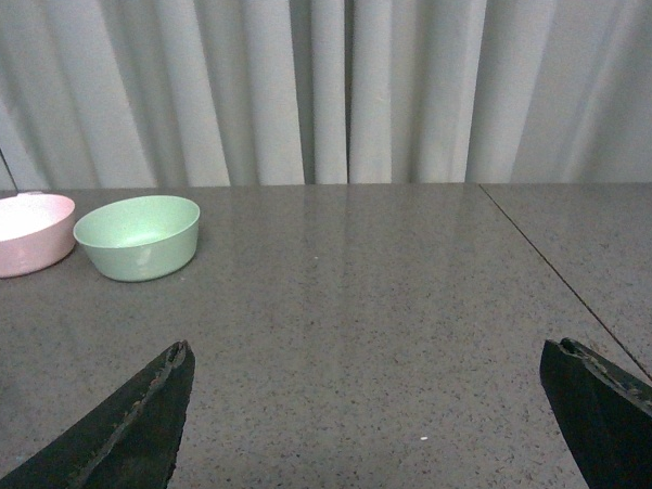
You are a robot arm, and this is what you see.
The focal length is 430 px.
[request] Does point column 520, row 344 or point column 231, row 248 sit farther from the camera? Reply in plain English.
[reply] Point column 231, row 248 is the more distant one.
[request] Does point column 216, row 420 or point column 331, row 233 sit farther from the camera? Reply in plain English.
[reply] Point column 331, row 233 is the more distant one.
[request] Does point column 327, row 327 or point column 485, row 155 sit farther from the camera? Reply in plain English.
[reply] Point column 485, row 155 is the more distant one.
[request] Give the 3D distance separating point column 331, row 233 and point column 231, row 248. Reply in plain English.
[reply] I get 11 cm.
